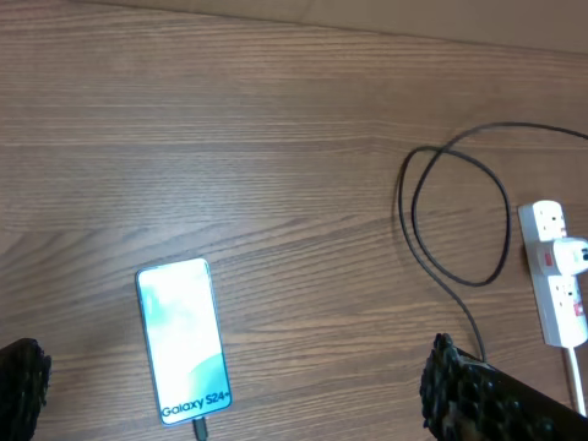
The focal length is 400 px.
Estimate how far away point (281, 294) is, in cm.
45.9
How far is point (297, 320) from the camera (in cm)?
46.0
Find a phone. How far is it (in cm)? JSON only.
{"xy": [173, 286], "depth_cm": 41.5}
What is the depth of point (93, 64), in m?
0.433
